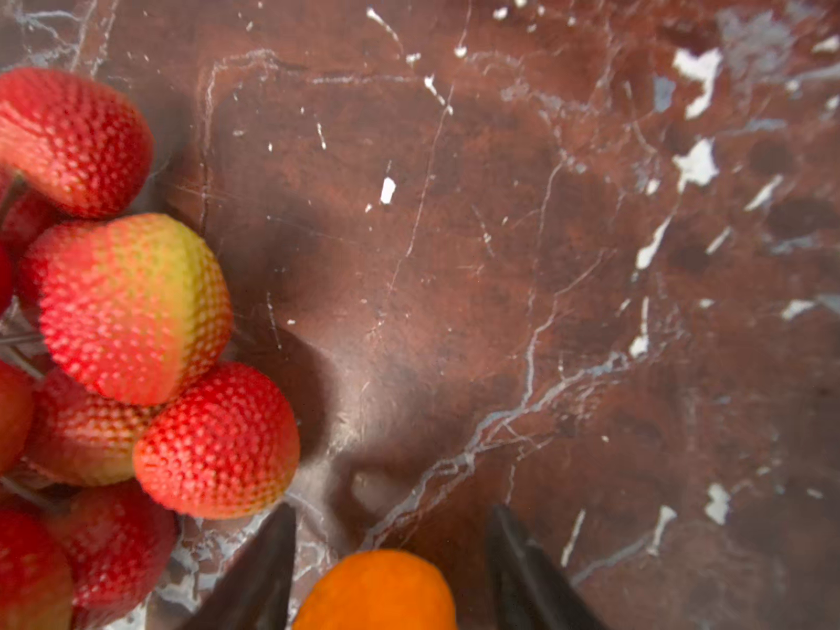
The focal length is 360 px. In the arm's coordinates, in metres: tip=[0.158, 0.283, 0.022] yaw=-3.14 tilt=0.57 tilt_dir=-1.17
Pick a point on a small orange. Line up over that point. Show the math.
Small orange: at (385, 589)
Where the gripper would land: (394, 498)
Error right in the picture ≈ 0.003 m
Error up in the picture ≈ -0.009 m
Picture right, in the arm's axes = (cos(yaw), sin(yaw)) = (cos(-3.14), sin(-3.14)) = (-1.000, -0.002)
Picture up, in the arm's axes = (-sin(yaw), cos(yaw)) = (0.002, -1.000)
Move = error right * picture right + error up * picture up = 0.003 * (-1.000, -0.002) + (-0.009) * (0.002, -1.000) = (-0.003, 0.009) m
Goal = tip + move = (0.158, 0.283) + (-0.003, 0.009) = (0.155, 0.292) m
Length of the move = sqrt((-0.003)^2 + 0.009^2) = 0.009 m
Already lined up (within 0.02 m)? 0.009 < 0.02, so yes
